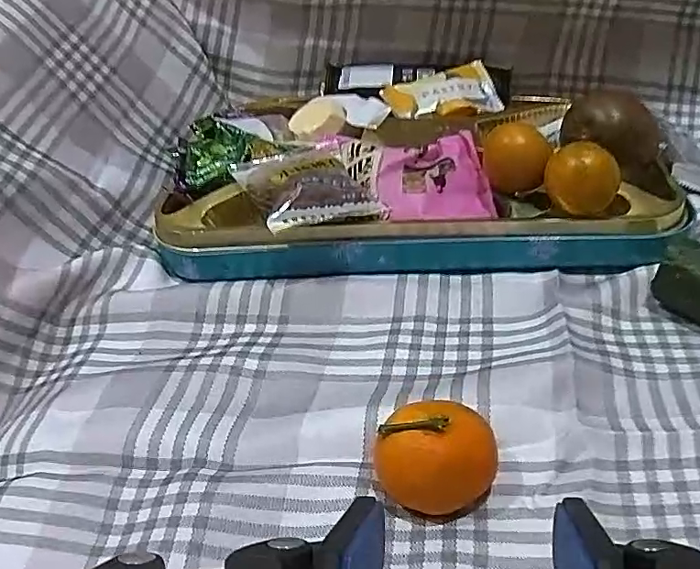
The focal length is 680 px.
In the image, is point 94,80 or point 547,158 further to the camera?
point 94,80

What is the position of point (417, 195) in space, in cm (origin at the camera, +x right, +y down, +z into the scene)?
(3.4, -4.7, 35.6)

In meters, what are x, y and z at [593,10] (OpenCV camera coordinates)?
(0.176, -0.214, 0.470)

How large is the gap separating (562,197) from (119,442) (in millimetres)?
235

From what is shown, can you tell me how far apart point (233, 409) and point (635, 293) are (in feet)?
0.655

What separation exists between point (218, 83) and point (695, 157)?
35.6cm

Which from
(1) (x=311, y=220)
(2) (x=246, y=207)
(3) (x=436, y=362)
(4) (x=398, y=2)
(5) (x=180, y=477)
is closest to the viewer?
(5) (x=180, y=477)

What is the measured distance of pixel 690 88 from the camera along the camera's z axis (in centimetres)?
48.3

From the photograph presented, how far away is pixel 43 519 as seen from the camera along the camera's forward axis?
9.35 inches

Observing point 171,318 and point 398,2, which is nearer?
point 171,318

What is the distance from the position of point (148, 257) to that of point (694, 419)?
0.296 meters

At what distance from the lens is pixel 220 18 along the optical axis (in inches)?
19.65

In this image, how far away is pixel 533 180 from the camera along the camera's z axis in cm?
34.2

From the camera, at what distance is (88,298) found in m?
0.354

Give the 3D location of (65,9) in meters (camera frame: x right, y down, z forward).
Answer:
(-0.192, -0.181, 0.397)

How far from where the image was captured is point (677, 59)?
47.8 cm

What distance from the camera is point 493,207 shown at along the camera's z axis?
35.1 centimetres

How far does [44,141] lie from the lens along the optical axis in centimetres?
36.4

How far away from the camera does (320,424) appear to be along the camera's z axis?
0.265m

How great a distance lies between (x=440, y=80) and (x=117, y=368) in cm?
29.8

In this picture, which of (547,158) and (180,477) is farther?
(547,158)

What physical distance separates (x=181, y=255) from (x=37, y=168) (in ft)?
0.328

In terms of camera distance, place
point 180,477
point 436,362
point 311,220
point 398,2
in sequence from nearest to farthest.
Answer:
point 180,477 < point 436,362 < point 311,220 < point 398,2
